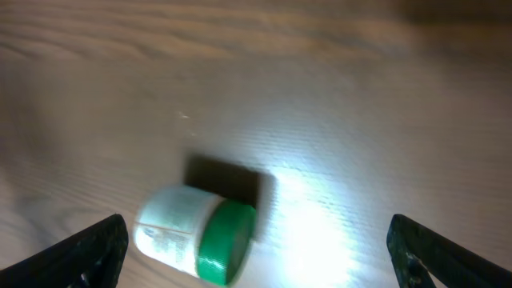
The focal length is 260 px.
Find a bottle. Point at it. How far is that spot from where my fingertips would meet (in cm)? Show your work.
Where the fingertips would meet: pixel (253, 238), depth ≈ 9.5 cm
Bottle: pixel (194, 225), depth ≈ 19.8 cm
Forward = object depth - fingertip depth = 19.8 - 9.5 = 10.3 cm
Right of the fingertips ≈ -4.5 cm
Down from the fingertips ≈ 2.8 cm
Distance = √(forward² + right² + down²) = √(10.3² + (-4.5)² + 2.8²) = 11.6 cm
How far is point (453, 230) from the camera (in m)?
0.184
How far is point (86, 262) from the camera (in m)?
0.078
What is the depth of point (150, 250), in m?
0.201
